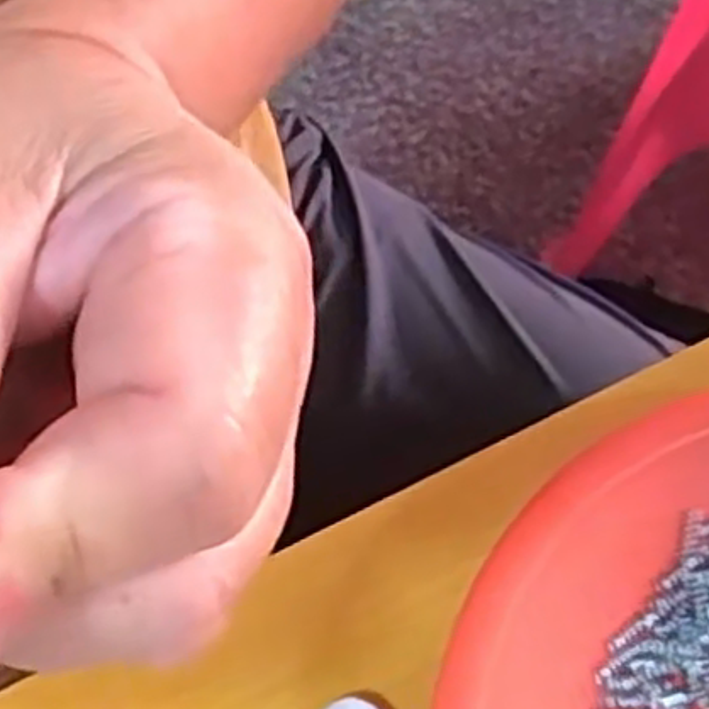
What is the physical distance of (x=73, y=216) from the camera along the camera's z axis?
134 mm

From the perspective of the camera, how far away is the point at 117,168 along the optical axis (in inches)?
5.35

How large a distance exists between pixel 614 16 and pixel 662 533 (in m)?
1.141

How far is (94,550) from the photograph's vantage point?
0.106 m

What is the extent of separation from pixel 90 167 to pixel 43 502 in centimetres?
5.1

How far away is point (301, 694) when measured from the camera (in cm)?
21.3

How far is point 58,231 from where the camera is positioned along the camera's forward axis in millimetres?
133

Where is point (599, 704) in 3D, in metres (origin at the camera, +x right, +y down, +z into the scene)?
(0.046, 0.068, 0.213)

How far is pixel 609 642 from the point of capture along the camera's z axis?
22.0 cm

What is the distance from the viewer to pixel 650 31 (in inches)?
49.40

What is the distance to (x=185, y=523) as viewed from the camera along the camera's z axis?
107 millimetres

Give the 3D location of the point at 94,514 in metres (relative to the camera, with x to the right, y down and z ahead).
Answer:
(-0.026, 0.016, 0.105)

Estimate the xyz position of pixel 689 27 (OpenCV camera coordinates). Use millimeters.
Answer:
(229, -226, 814)

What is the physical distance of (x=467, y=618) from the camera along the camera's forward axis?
200 mm
